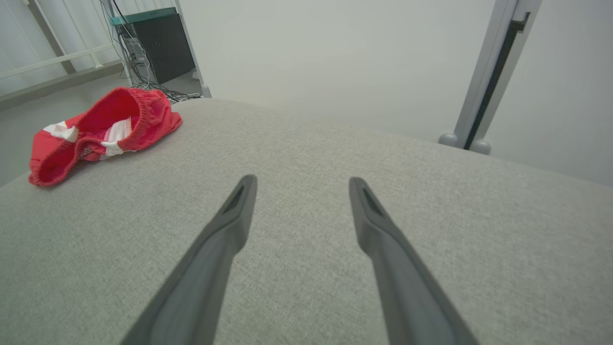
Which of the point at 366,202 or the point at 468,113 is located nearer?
the point at 366,202

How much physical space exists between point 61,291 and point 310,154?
280mm

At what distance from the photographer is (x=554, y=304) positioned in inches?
5.71

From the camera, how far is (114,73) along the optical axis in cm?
258.9

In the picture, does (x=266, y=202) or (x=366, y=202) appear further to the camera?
(x=266, y=202)

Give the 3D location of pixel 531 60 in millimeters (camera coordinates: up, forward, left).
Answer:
(204, 413, -421)

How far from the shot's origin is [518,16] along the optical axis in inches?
15.50

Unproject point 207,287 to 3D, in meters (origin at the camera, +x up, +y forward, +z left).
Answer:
(-0.031, 0.061, 0.026)

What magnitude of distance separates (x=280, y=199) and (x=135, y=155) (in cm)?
25.3

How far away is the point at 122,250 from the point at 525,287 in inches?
12.96

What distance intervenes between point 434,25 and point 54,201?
697mm

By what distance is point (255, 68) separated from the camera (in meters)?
0.816

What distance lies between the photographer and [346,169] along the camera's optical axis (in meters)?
0.278

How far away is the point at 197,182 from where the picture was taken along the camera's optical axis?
27.7 cm

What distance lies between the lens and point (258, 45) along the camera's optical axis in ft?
2.475

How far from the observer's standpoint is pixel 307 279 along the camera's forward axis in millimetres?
174

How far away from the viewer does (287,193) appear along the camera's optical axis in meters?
0.249

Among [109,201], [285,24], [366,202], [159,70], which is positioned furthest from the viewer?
[159,70]

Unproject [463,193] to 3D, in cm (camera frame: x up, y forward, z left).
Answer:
(-2.4, 23.8, -16.3)

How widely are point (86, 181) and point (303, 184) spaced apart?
0.294 m

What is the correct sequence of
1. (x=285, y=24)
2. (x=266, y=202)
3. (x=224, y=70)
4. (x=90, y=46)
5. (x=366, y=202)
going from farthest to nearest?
(x=90, y=46) > (x=224, y=70) > (x=285, y=24) > (x=266, y=202) > (x=366, y=202)

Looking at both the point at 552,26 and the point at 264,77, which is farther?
the point at 264,77

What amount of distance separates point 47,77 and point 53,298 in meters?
2.805
